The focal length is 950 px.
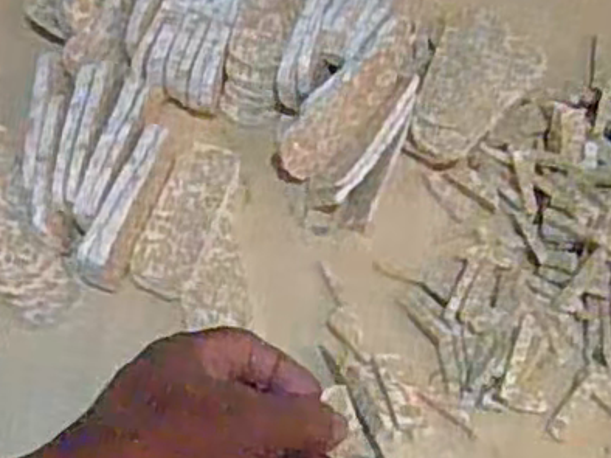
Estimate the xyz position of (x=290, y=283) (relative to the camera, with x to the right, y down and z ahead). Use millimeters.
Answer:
(-8, 28, 496)

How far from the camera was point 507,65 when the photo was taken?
0.525 meters

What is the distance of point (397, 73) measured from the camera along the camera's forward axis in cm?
53.1

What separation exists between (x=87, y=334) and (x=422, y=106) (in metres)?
0.215

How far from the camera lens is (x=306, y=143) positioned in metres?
0.516

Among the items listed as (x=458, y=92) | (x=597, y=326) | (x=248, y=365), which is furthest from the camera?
(x=458, y=92)

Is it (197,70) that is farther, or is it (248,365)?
(197,70)

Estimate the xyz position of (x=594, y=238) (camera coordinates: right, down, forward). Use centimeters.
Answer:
(14.5, 0.5, 47.9)

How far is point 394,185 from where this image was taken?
52.3cm

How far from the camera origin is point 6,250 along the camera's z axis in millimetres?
483

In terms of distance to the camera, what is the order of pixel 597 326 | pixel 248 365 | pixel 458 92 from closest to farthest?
1. pixel 248 365
2. pixel 597 326
3. pixel 458 92

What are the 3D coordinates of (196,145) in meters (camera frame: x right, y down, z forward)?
(-0.060, -0.046, 0.525)

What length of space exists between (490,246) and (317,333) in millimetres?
104

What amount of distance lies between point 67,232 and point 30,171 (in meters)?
0.037

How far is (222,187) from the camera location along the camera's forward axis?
519mm

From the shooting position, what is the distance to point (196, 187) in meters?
0.518

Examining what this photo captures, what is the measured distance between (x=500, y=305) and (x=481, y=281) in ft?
0.055

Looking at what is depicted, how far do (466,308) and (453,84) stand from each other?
127 millimetres

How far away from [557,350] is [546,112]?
0.438ft

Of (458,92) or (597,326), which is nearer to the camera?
(597,326)

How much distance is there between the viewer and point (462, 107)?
516mm

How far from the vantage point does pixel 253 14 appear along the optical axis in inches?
21.29

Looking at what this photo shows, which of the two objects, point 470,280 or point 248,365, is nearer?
point 248,365
